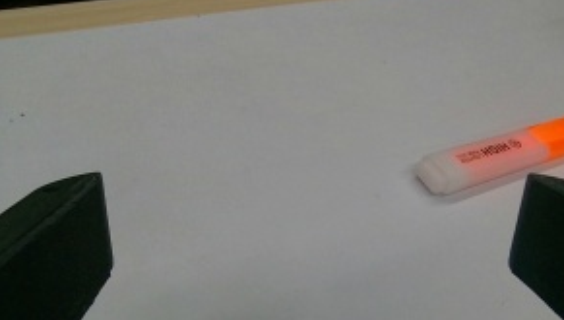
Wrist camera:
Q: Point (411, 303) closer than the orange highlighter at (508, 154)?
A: Yes.
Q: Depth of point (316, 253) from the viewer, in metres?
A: Approximately 0.20 m.
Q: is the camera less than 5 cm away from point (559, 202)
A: No.
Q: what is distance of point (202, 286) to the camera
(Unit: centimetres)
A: Approximately 19 cm.
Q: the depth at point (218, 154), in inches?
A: Approximately 10 in.
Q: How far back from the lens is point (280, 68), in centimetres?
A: Approximately 31 cm.
